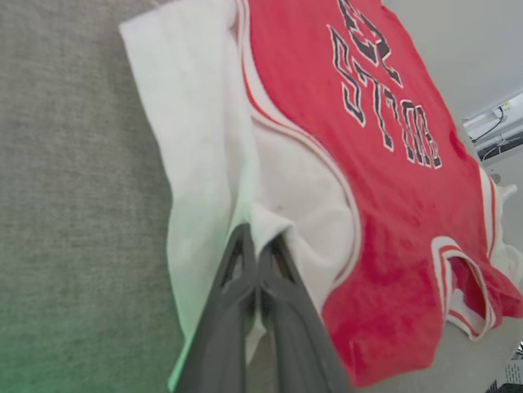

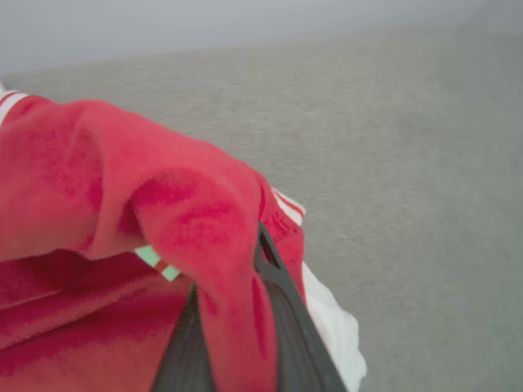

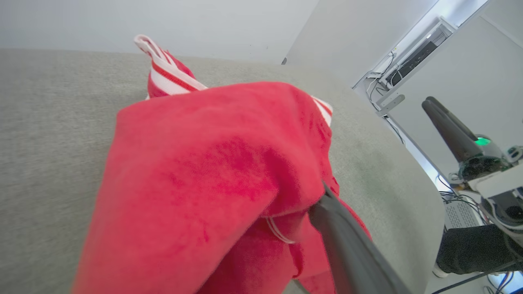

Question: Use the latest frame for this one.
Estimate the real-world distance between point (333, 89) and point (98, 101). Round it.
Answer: From point (333, 89) to point (98, 101) it is 17 inches.

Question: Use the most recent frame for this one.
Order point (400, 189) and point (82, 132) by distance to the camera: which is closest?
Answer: From the camera's viewpoint, the closer of point (400, 189) and point (82, 132) is point (82, 132).

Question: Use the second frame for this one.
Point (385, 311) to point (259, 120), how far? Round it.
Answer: In the real scene, point (385, 311) and point (259, 120) are separated by 8 inches, point to point.

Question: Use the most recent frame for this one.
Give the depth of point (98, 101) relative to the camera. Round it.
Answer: The scene depth at point (98, 101) is 8 inches.

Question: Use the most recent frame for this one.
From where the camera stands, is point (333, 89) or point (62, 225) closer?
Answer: The nearer to the camera, of point (333, 89) and point (62, 225), is point (62, 225).

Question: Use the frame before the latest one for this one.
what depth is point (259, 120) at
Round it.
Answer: The range from the camera to point (259, 120) is 10 inches.

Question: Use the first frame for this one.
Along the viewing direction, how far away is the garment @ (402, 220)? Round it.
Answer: The camera is separated from the garment @ (402, 220) by 7 inches.

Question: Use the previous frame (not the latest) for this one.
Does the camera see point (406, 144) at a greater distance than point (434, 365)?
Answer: Yep

